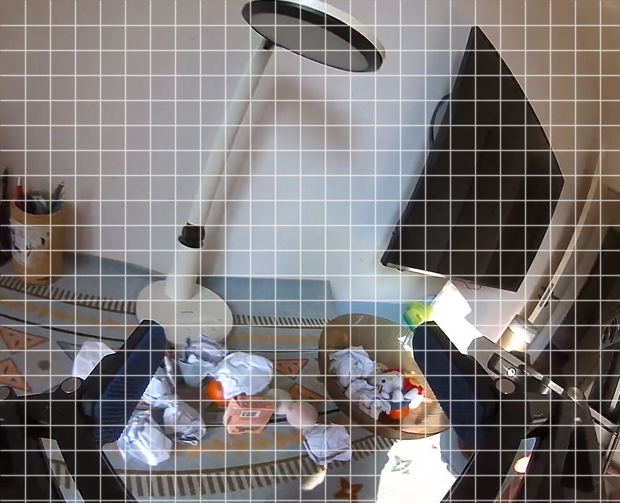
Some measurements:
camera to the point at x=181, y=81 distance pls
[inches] 14in
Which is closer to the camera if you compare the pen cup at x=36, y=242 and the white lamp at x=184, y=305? the pen cup
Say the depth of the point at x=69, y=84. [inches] 10in
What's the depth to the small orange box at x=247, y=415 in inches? 11in
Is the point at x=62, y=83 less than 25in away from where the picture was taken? yes
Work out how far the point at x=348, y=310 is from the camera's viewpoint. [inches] 27in
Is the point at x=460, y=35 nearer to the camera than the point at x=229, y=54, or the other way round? the point at x=229, y=54
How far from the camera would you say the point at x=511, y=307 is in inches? 54in
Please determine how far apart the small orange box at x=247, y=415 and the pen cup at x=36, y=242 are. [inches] 14in
